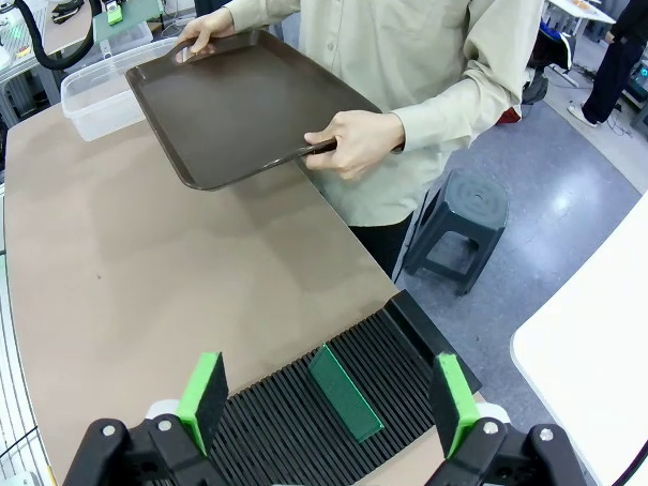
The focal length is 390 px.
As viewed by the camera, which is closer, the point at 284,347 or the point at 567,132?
the point at 284,347

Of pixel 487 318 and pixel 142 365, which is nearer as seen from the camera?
pixel 142 365

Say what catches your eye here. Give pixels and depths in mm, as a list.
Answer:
- tray (246,101): 571 mm

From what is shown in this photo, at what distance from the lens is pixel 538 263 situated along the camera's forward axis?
67.12 inches

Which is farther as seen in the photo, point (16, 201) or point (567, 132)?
point (567, 132)

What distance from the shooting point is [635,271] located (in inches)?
25.73

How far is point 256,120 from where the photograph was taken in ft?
1.78

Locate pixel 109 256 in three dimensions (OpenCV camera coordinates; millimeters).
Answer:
(-361, 20, 577)

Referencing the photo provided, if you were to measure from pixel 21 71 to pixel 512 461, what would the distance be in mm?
2044

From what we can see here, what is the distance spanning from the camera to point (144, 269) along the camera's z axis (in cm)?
57.0

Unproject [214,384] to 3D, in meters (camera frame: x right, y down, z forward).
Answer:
(-0.037, 0.048, 0.121)

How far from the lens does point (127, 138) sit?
741mm

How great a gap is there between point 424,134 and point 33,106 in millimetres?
2456

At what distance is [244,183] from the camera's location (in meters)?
0.69

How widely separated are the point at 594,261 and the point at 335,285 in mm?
557

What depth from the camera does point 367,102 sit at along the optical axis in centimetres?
56.1

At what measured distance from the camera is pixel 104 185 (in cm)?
66.1

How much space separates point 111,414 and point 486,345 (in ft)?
4.63
